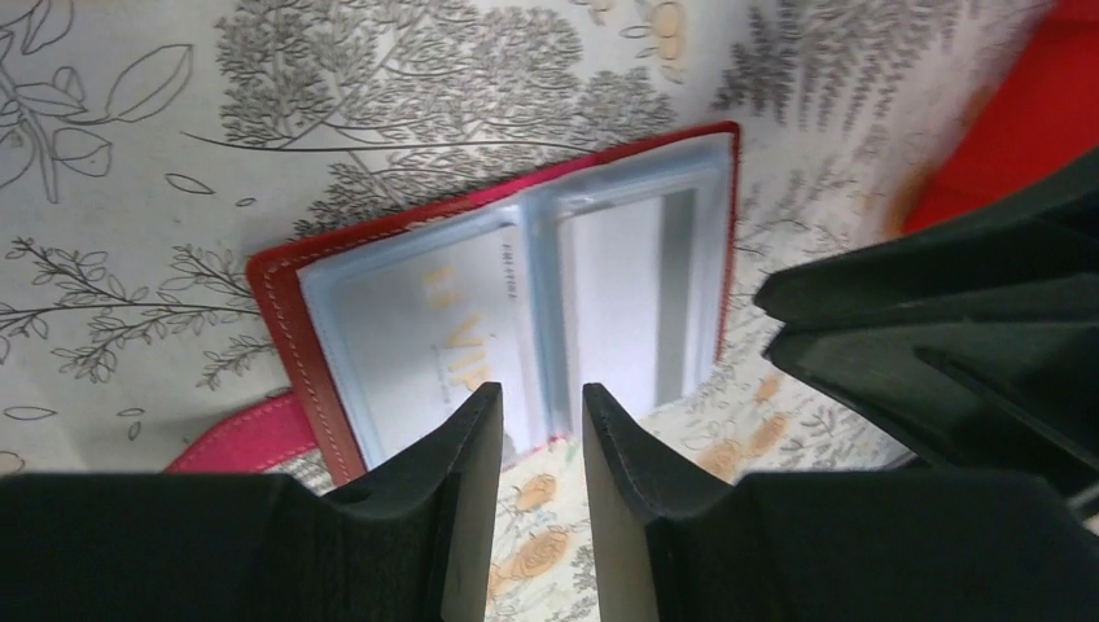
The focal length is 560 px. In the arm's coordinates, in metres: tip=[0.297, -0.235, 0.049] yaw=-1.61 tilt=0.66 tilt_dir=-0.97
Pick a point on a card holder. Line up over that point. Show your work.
Card holder: at (441, 298)
Spot straight below the gripper: (494, 338)
Offset right in the picture ≈ -0.016 m
Offset up in the picture ≈ 0.017 m
Picture right, in the arm's axes = (cos(yaw), sin(yaw)) = (cos(-1.61), sin(-1.61)) = (-0.039, -0.999)
Picture up, in the arm's axes = (-sin(yaw), cos(yaw)) = (0.999, -0.039)
Move = offset right × picture right + offset up × picture up = -0.016 × (-0.039, -0.999) + 0.017 × (0.999, -0.039) = (0.018, 0.015) m
Goal = tip + move = (0.297, -0.235) + (0.018, 0.015) = (0.315, -0.220) m
Length of the move = √(0.018² + 0.015²) = 0.023 m
Lined up before the move (within 0.02 m)? 0.023 ≥ 0.02, so no
